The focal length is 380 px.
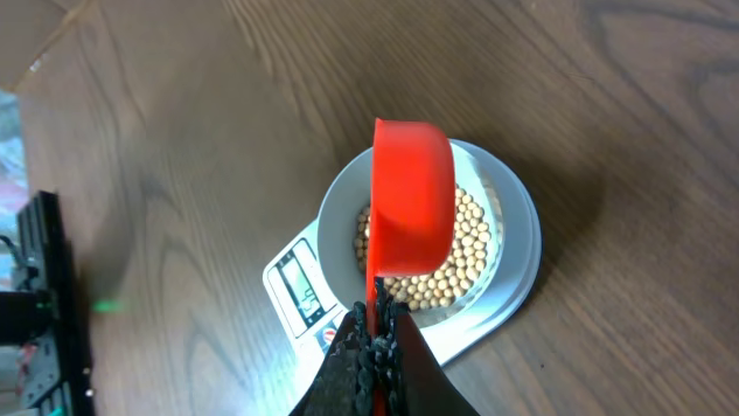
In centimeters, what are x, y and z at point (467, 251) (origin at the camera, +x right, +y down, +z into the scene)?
(6.3, 2.8, 24.4)

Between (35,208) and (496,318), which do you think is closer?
(496,318)

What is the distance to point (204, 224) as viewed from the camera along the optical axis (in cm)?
41.8

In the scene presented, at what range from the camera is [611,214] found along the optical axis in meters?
0.258

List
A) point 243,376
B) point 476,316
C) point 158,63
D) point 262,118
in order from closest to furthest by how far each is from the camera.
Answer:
1. point 476,316
2. point 243,376
3. point 262,118
4. point 158,63

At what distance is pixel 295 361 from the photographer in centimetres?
32.8

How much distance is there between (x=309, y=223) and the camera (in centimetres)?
36.0

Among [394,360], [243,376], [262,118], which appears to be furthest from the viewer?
[262,118]

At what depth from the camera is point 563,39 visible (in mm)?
304

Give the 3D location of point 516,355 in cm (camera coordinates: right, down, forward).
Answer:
(10.1, 10.1, 25.9)

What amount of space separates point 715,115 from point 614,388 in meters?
0.189

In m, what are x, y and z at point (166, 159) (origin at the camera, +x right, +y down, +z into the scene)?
(-0.259, -0.062, 0.478)

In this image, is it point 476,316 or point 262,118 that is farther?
point 262,118

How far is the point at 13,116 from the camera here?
2.583ft

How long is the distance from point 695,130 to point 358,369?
0.294 metres

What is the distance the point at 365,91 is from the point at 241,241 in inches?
7.79

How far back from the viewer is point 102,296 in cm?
46.2

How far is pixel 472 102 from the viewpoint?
12.68 inches

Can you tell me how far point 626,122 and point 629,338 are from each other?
0.148 metres

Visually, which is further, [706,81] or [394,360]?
[706,81]

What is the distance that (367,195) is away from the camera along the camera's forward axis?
275mm

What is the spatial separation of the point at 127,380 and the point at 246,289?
183 millimetres

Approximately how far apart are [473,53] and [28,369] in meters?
0.597
